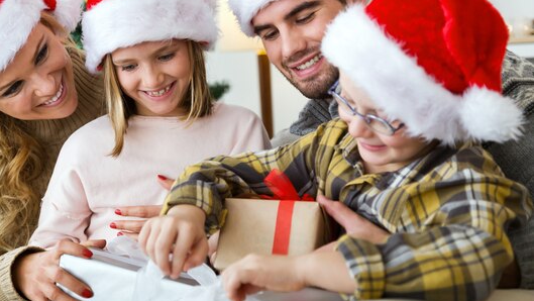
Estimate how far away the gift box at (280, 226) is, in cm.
120.5
